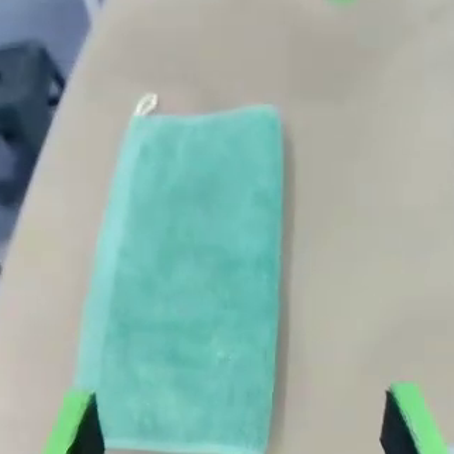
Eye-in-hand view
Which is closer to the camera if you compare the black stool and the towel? the towel
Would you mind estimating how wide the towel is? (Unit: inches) 6.9 in
